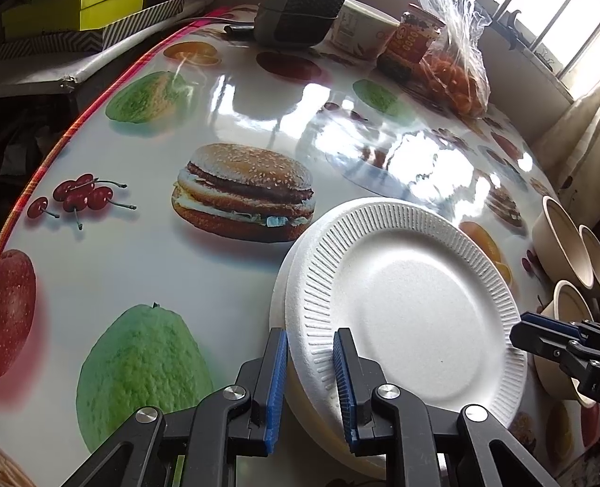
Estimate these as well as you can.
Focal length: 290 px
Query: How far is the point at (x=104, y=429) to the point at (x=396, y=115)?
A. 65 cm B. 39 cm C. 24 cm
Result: B
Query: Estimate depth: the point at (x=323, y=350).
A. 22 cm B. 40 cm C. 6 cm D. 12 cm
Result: D
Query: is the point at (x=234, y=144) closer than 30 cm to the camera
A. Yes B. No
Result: A
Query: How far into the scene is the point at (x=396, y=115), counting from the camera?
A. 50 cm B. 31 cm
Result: B
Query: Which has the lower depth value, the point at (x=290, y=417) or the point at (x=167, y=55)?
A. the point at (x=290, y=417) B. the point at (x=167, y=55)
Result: A
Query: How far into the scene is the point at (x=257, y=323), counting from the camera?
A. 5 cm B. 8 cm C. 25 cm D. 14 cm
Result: D
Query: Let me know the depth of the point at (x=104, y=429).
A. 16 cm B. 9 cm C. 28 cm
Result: B
